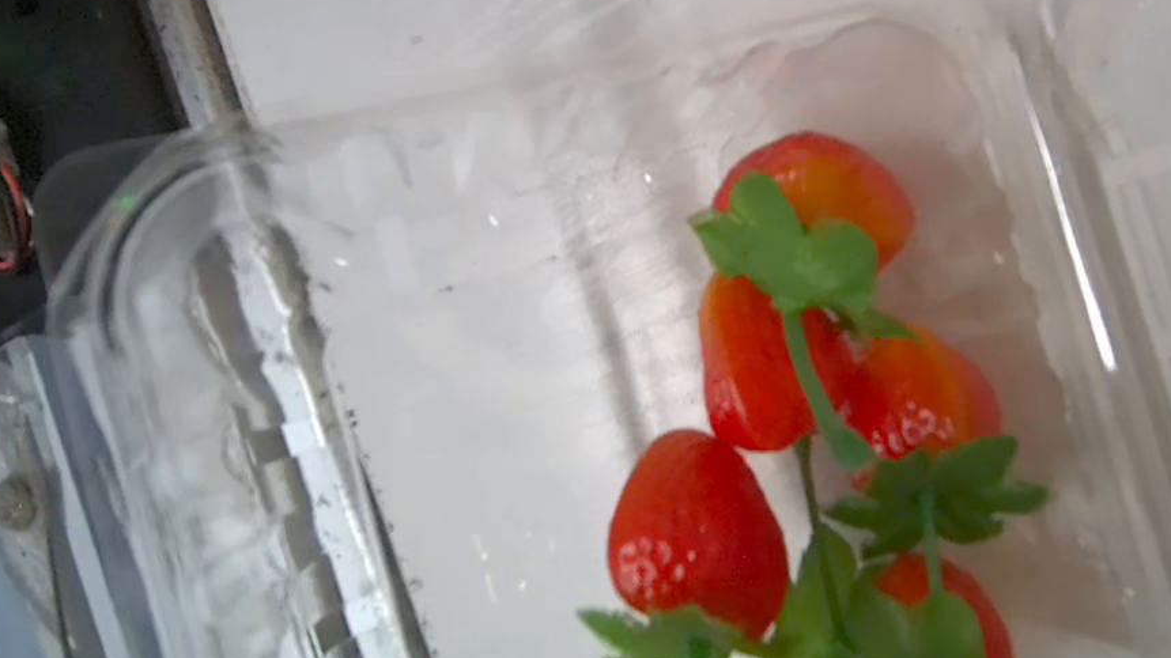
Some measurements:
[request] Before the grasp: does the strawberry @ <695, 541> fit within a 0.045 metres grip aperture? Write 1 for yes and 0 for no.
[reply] 1
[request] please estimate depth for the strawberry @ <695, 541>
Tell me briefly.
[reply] About 0.111 metres from the camera.
